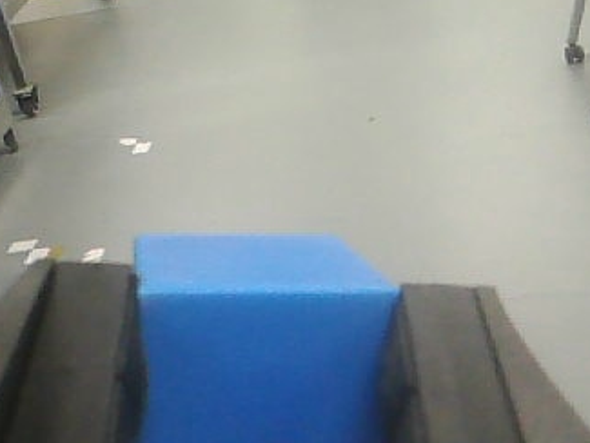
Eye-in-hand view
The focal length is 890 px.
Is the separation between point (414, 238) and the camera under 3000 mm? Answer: Yep
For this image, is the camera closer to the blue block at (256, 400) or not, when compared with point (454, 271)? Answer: Yep
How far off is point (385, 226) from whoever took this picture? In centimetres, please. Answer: Looks like 198.4 cm.
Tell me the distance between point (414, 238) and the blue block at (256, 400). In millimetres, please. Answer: About 1815 mm apart.
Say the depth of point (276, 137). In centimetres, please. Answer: Depth: 236.5 cm.
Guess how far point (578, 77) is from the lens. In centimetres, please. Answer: About 237.9 cm from the camera.
